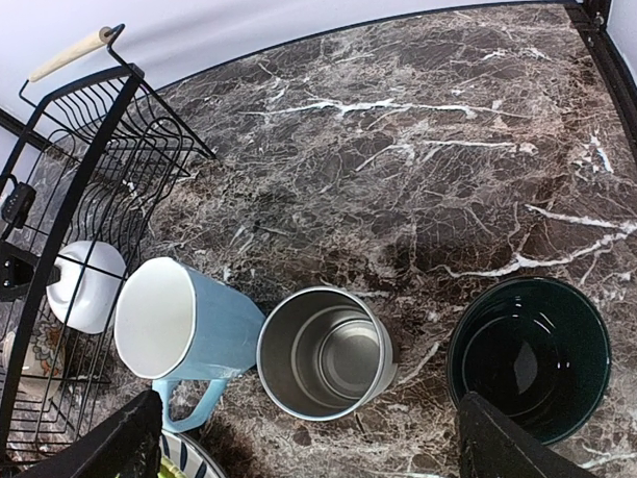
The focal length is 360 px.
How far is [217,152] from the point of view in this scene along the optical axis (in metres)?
0.414

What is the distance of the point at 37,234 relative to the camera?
1.872ft

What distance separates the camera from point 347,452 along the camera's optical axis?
0.239 meters

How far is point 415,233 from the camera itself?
0.283 m

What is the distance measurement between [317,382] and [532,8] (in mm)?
466

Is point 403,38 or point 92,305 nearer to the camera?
point 92,305

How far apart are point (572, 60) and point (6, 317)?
1.018 metres

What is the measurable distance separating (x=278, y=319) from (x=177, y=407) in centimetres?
18.8

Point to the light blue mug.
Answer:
[188, 325]

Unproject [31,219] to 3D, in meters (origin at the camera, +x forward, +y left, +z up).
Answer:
(0.616, 0.638, 0.043)

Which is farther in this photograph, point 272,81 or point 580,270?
point 272,81

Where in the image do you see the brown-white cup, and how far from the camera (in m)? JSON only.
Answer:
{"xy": [323, 352], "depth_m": 0.271}

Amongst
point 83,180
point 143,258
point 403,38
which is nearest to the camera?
point 83,180

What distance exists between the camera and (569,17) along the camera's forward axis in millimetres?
292

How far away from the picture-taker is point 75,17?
0.408 metres

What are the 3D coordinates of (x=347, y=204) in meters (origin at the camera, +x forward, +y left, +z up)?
(0.317, -0.026, 0.031)

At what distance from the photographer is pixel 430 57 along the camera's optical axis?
1.121 feet

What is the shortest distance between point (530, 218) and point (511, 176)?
0.040 metres

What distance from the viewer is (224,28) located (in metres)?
0.450
